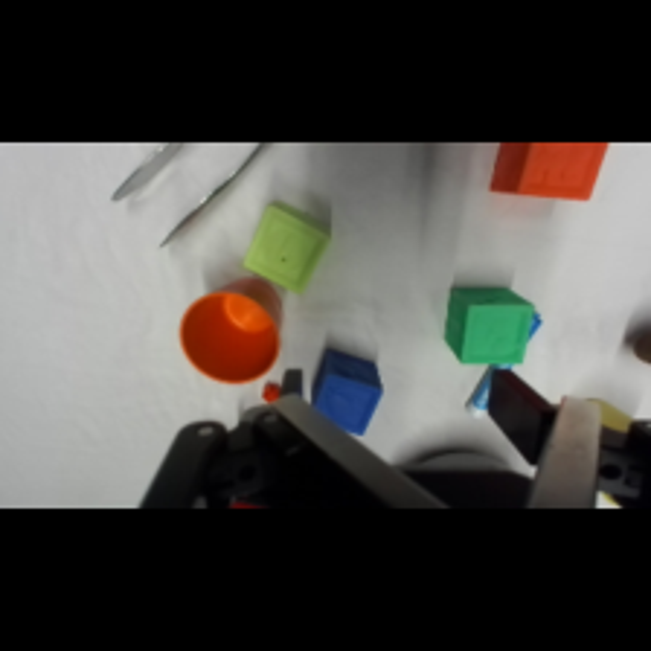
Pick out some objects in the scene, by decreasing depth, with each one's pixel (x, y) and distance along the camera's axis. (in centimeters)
small red object: [271, 393], 36.9 cm
blue tube: [478, 405], 36.5 cm
orange cup: [231, 335], 33.4 cm
blue cube: [347, 387], 32.5 cm
green cube: [483, 324], 29.7 cm
green cube: [289, 245], 27.9 cm
small red object: [550, 170], 25.3 cm

